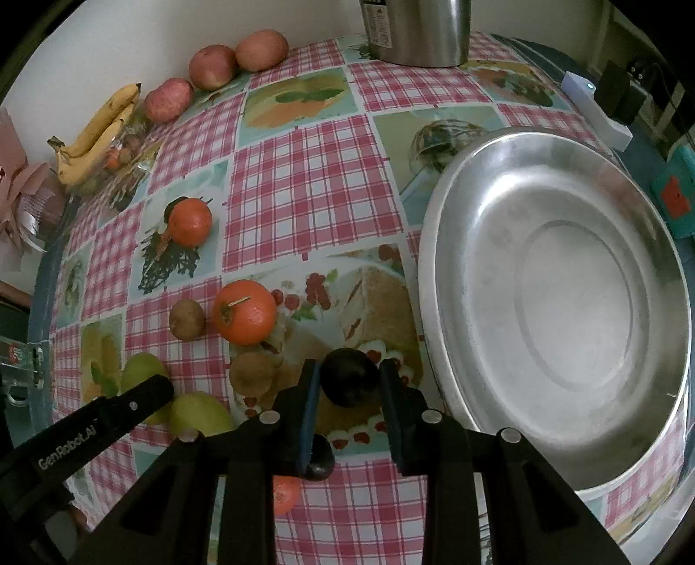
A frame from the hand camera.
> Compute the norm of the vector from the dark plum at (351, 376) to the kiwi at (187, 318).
~10.7 centimetres
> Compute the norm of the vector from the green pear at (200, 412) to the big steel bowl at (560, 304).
~21.6 centimetres
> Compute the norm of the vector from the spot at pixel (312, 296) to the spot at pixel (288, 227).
~5.1 centimetres
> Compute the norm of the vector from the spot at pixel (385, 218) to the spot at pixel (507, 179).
~8.9 centimetres
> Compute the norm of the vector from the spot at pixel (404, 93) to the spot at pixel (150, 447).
~37.5 centimetres
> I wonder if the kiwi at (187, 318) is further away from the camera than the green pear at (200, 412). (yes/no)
yes
